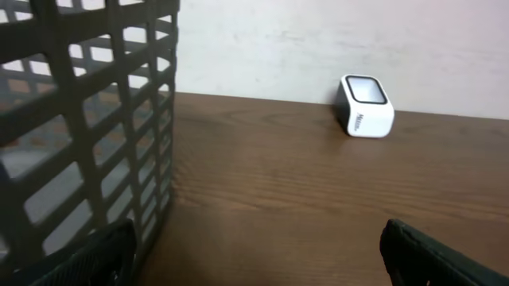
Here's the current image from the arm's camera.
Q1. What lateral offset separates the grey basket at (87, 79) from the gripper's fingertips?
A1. Left: 7.1 centimetres.

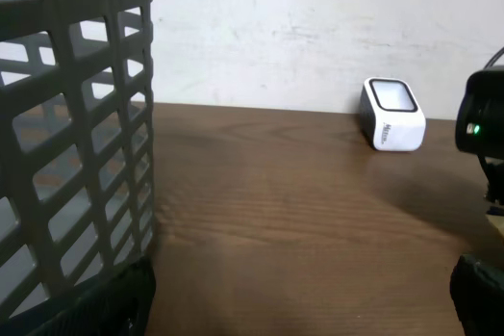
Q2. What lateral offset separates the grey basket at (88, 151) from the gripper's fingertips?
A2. Left: 9.9 centimetres.

